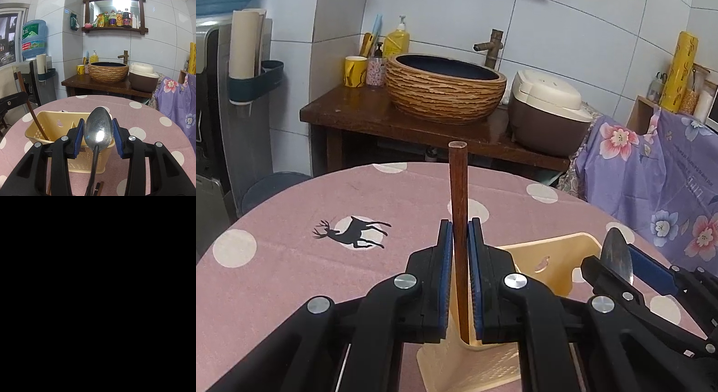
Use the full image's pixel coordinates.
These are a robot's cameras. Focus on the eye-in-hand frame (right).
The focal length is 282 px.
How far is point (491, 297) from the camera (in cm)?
7.5
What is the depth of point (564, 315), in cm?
6.8
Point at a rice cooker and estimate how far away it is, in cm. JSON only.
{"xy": [549, 111], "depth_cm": 67.2}
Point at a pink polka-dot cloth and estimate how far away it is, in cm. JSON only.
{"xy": [276, 260], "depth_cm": 28.1}
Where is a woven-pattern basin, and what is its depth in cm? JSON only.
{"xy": [446, 91], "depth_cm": 71.3}
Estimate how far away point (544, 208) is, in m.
0.518
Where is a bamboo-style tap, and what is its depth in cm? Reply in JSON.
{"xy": [492, 47], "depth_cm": 97.2}
